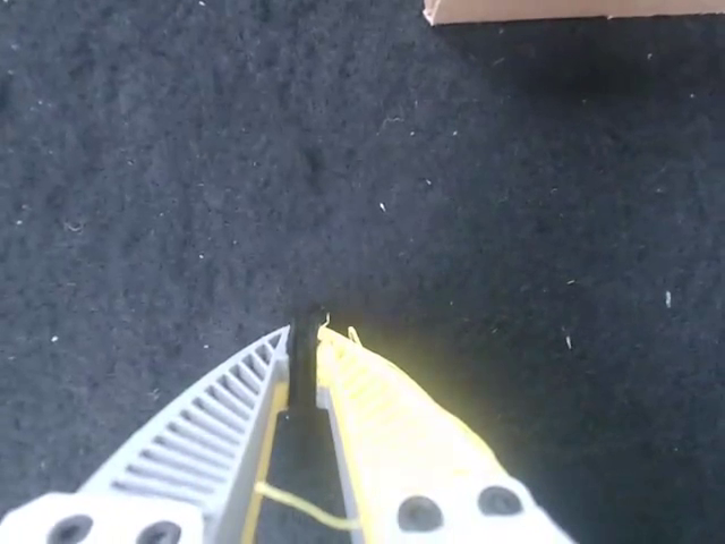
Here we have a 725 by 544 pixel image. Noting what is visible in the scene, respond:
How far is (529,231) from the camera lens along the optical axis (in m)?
0.138

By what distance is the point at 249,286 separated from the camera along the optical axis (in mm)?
135

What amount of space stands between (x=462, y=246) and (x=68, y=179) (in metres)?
0.107

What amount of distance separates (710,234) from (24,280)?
0.606ft

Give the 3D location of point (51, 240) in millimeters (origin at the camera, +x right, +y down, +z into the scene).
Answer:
(-79, -7, 137)

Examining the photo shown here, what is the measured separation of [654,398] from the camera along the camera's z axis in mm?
134

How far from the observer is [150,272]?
0.443 ft

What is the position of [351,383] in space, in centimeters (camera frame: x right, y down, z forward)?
(0.1, 2.3, 10.3)

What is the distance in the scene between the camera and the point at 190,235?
0.447ft

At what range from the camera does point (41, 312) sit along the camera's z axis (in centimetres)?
13.5

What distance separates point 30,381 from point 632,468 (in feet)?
0.511

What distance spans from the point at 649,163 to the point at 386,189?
0.237 ft

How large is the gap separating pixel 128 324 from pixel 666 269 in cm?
14.2

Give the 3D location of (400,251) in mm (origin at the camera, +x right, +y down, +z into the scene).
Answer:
(14, -4, 137)

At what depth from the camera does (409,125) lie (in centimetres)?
14.1

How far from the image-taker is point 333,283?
0.444 feet

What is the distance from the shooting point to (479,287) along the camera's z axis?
0.136 metres

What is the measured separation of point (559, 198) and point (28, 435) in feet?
0.495
